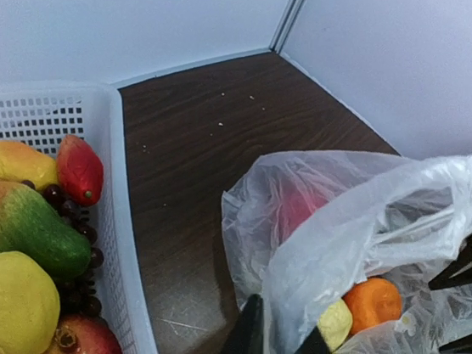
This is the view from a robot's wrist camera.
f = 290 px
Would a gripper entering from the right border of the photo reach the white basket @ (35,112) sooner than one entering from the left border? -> No
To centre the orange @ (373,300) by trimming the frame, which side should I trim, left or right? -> Left
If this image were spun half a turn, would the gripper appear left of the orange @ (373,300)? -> No
